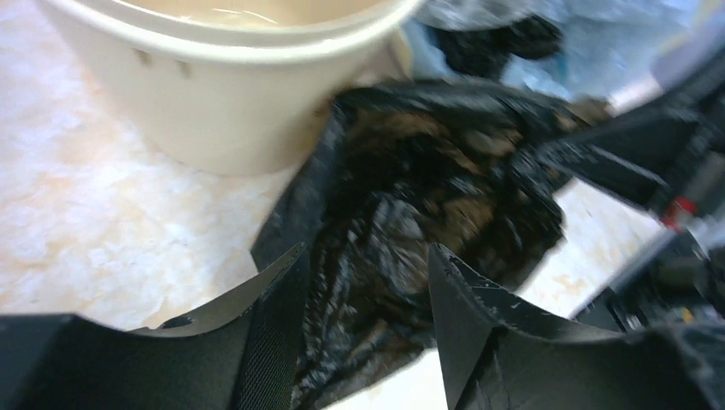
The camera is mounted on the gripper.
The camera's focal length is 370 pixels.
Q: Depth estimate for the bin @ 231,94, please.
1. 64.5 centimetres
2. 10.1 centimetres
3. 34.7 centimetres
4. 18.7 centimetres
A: 4
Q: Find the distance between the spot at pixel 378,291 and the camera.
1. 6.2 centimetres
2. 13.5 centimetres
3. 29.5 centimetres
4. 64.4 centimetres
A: 3
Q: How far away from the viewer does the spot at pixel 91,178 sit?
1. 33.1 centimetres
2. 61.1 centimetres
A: 1
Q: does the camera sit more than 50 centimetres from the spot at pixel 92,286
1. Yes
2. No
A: 2
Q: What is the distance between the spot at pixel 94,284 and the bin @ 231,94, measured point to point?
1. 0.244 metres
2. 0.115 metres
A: 1
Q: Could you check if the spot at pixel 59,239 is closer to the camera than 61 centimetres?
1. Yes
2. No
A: 1
